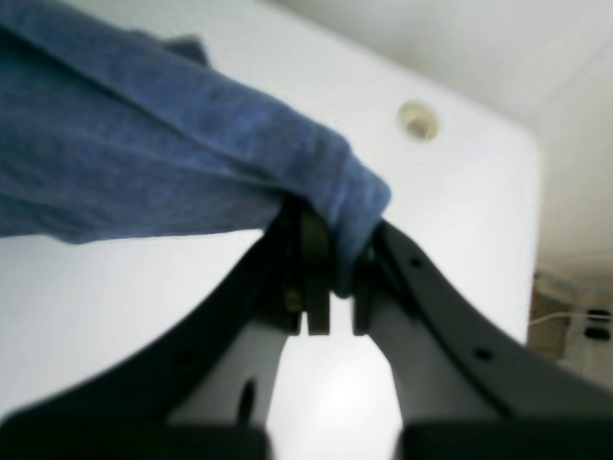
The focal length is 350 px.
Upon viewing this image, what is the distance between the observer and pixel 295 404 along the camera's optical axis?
384 millimetres

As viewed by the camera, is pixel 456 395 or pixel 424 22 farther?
pixel 424 22

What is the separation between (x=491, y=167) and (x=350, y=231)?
516 millimetres

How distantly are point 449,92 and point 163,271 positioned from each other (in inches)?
18.80

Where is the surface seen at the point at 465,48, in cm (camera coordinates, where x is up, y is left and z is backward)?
(26.4, -23.2, -48.9)

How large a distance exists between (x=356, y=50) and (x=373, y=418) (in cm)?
48.8

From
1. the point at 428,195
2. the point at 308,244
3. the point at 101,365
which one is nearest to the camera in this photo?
the point at 308,244

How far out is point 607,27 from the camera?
39.4cm

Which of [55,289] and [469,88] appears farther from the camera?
[469,88]

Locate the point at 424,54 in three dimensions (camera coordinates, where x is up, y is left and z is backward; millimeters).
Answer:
(265, -180, -516)

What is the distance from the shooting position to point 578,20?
40.0 centimetres

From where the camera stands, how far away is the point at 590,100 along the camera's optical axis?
1.610ft

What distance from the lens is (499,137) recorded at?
1.759ft

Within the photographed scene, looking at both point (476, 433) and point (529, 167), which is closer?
point (476, 433)

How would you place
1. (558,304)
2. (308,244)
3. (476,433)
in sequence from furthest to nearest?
1. (558,304)
2. (308,244)
3. (476,433)

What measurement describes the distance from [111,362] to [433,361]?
14.65 inches

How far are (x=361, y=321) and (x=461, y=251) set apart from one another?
42.4 centimetres

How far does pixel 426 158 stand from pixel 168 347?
49.0 centimetres

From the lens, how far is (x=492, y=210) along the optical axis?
50.3 cm

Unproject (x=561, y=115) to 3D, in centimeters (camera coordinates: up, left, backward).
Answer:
(18.5, -41.2, -53.0)

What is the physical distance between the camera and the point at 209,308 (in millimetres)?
70

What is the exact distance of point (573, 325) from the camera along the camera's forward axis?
131.6 cm

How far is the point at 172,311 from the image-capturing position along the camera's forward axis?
373 mm
